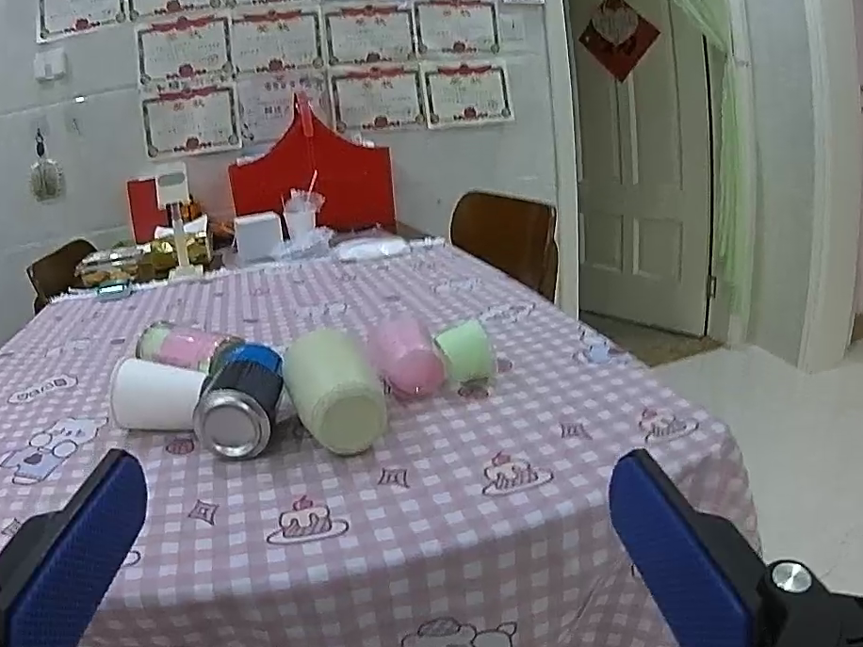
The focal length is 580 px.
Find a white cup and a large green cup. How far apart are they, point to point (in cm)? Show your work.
White cup: at (156, 393), depth ~ 49.1 cm
Large green cup: at (334, 390), depth ~ 43.6 cm
Offset across the image ~ 16.6 cm
Depth offset = 49.1 - 43.6 = 5.5 cm
Distance = sqrt(offset across the image**2 + depth offset**2) = sqrt(16.6**2 + 5.5**2) = 17.5 cm
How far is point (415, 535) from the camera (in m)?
0.352
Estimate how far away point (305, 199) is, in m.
1.263
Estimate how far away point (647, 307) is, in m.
2.514
